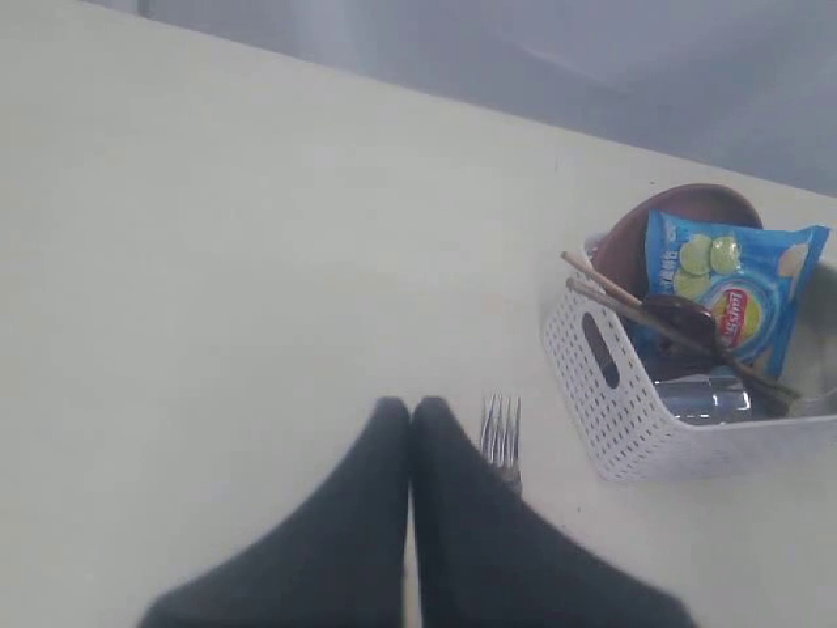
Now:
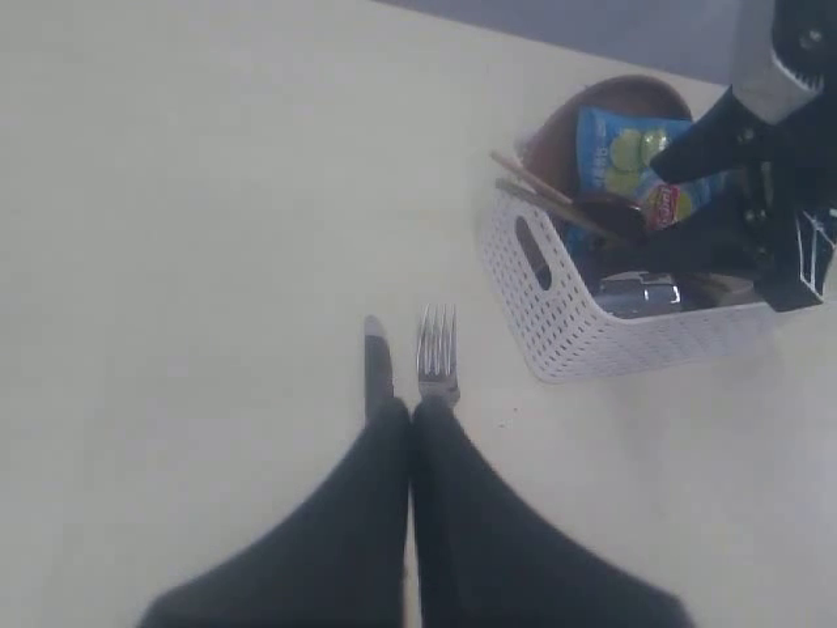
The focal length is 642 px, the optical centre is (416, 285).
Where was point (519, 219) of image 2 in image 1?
[587, 315]
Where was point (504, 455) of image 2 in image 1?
hidden
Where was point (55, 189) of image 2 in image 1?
[157, 267]
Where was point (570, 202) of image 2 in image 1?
[639, 303]
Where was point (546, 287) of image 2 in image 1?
[613, 385]
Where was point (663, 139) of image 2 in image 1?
[733, 245]
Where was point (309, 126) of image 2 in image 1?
[386, 216]
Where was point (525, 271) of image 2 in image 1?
[591, 367]
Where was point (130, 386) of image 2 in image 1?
[209, 457]
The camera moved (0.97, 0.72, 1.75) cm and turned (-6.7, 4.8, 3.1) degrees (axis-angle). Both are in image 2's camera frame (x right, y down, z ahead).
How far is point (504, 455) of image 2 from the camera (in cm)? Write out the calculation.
Match in image 1: hidden, so can't triangulate
Estimated depth ≈ 39.0 cm
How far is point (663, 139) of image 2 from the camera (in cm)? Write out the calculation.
Match in image 1: (733, 245)
Lens distortion: small
Corrected for the turn = (733, 245) rotated by (6.7, -4.8, -3.1) degrees = (668, 156)
Shift in y = 156 - 139 = 17 px
Pixels from centre = 156 - 285 = -129 px
Depth = (focal length * move down - pixels from centre * move ahead) / shift = (642 * 0.72 - (-129) * 1.75) / 17 = (462.24 - (-225.75)) / 17 = 687.99 / 17 = 40.5 cm
